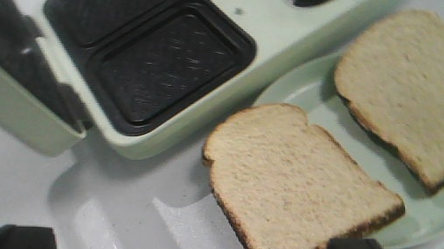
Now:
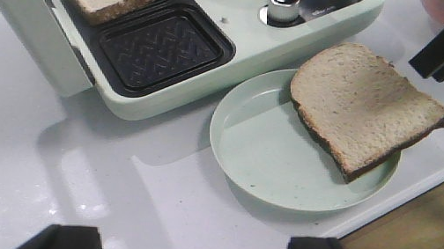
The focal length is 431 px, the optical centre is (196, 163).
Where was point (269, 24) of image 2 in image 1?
[296, 4]
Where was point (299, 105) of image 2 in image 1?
[349, 101]
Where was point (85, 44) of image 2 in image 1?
[79, 74]
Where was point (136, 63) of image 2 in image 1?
[139, 88]
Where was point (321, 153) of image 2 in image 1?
[388, 160]
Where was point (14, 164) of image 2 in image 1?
hidden
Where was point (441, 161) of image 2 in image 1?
out of view
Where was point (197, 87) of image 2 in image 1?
[216, 105]
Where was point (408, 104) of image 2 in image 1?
out of view
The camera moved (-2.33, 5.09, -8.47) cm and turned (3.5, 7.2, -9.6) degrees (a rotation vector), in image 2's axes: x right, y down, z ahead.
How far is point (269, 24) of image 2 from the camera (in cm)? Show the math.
In image 1: (296, 4)
Lens distortion: small
With the camera's turn undone = (296, 4) rotated by (-3.5, -7.2, 9.6) degrees = (261, 50)
Parallax in y = 50 − 24 = 26 px
Pixels from centre = 50 − 163 = -113 px
Depth = (focal length × move down − pixels from centre × move ahead) ÷ parallax = (431 × 5.09 − (-113) × (-8.47)) ÷ 26 = (2193.79 − 957.11) ÷ 26 = 1236.68 ÷ 26 = 47.6 cm
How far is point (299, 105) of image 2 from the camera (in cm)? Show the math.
In image 1: (349, 101)
Lens distortion: small
With the camera's turn undone = (349, 101) rotated by (-3.5, -7.2, 9.6) degrees = (296, 150)
Parallax in y = 150 − 105 = 45 px
Pixels from centre = 150 − 163 = -13 px
Depth = (focal length × move down − pixels from centre × move ahead) ÷ parallax = (431 × 5.09 − (-13) × (-8.47)) ÷ 45 = (2193.79 − 110.11) ÷ 45 = 2083.68 ÷ 45 = 46.3 cm
